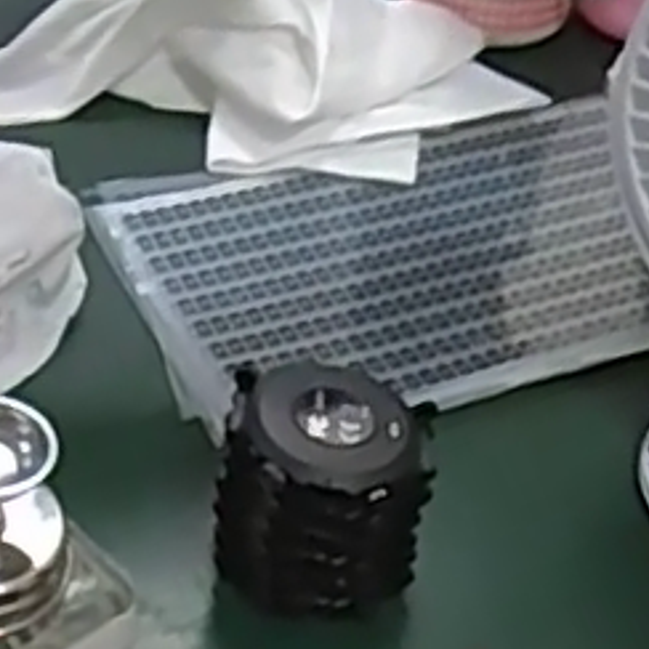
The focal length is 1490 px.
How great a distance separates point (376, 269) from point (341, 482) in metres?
0.161

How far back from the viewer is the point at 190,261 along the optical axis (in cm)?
51.7

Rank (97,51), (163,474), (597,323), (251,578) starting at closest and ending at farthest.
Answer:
(251,578) < (163,474) < (597,323) < (97,51)

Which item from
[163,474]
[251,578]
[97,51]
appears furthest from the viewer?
[97,51]

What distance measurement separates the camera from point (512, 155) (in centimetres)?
57.7

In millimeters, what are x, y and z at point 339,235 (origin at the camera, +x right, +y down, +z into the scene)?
(5, -32, 536)

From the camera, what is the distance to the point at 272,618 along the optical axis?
41.3 centimetres

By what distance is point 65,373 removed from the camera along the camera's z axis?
479 millimetres

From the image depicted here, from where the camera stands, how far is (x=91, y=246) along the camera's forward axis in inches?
19.69

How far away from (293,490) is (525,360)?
5.74 inches

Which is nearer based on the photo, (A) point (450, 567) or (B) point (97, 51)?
(A) point (450, 567)

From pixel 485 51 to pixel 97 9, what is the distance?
0.170 meters

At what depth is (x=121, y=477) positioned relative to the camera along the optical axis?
0.444 metres

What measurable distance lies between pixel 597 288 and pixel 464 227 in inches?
2.08

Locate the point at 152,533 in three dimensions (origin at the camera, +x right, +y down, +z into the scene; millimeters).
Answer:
(-52, 64, 452)

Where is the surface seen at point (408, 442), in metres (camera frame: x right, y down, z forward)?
(0.022, 0.031, 0.394)

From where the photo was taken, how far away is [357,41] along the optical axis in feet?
1.949

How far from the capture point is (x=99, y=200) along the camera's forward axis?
538 millimetres

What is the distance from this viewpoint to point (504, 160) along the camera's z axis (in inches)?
22.66

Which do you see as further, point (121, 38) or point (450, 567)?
point (121, 38)

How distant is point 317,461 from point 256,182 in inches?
7.65
